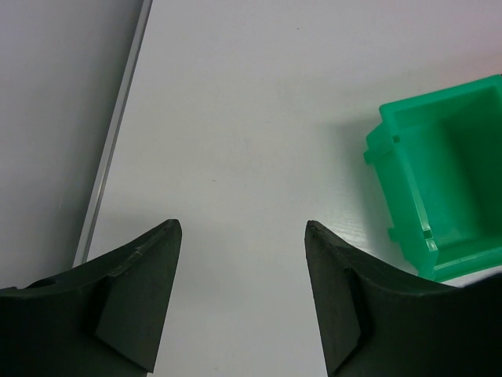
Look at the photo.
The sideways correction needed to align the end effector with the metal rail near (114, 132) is 16.9 cm left.
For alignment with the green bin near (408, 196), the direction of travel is right.
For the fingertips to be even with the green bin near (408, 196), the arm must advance 9.2 cm.
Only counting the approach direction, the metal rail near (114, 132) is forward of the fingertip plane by 22.3 cm.
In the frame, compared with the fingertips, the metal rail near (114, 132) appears higher.
